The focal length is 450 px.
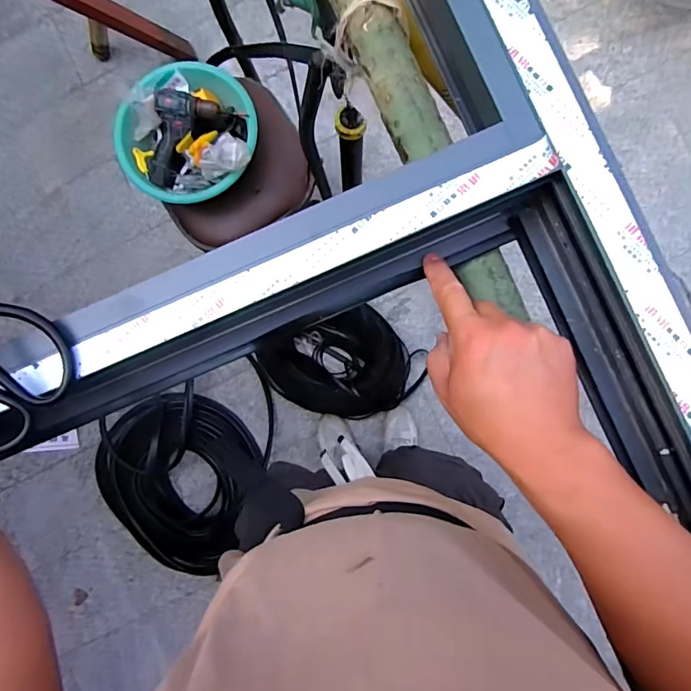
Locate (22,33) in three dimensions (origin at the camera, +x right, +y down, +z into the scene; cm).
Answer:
(-115.0, -111.0, 160.0)

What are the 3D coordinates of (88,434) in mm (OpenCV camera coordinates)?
(-862, 298, 1508)

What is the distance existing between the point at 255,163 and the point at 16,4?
52.01 inches

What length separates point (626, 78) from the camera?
58.21 inches

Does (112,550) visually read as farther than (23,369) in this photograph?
Yes

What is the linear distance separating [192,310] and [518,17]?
331 millimetres

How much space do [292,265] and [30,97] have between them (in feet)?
5.865

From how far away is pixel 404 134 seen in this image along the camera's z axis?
1.387ft

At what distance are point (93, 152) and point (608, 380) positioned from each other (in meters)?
1.688

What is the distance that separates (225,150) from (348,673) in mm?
950

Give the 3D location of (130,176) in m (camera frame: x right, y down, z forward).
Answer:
(-0.480, -0.378, 1.005)

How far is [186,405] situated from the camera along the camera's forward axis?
140.2 cm

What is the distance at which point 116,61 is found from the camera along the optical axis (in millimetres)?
1538

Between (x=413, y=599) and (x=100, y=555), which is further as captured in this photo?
(x=100, y=555)

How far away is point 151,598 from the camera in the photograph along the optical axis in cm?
147.6

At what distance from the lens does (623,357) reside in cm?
35.9

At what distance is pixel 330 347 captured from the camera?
1.444 meters

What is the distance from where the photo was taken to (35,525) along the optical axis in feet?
4.860

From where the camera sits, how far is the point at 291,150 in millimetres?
1068

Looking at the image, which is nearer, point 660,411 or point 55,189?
point 660,411

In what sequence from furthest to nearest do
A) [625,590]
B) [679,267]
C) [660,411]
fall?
[679,267], [660,411], [625,590]

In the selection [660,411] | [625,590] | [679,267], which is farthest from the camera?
[679,267]

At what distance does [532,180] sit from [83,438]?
1607 millimetres
